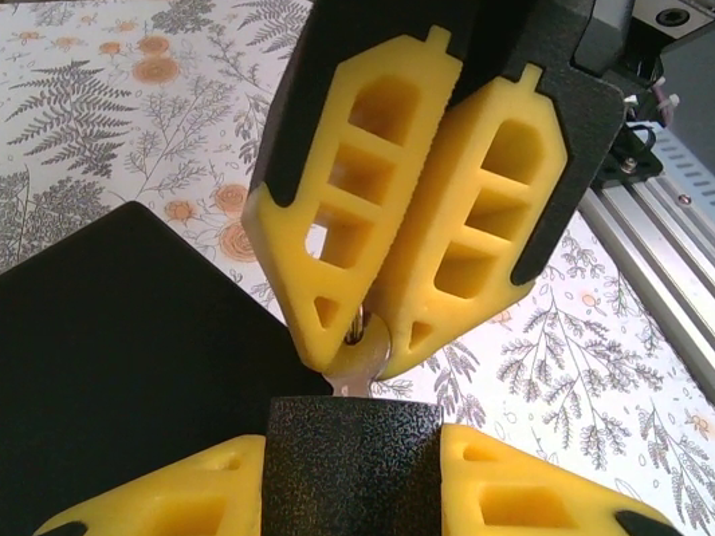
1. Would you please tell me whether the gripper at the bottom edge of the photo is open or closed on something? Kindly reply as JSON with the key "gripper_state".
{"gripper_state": "closed"}
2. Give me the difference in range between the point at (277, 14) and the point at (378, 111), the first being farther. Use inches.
17.6 inches
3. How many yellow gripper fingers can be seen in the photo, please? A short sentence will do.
There are four yellow gripper fingers in view.
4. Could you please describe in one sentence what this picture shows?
Two robot grippers with yellow fingers meet above a surface with a botanical print, one holding a dark speckled block and the other a small, thin metal piece that looks like a key.
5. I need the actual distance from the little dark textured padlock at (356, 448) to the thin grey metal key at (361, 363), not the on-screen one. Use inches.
0.8 inches
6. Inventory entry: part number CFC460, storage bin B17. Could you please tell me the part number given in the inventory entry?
CFC460
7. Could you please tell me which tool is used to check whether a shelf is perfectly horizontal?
A spirit level
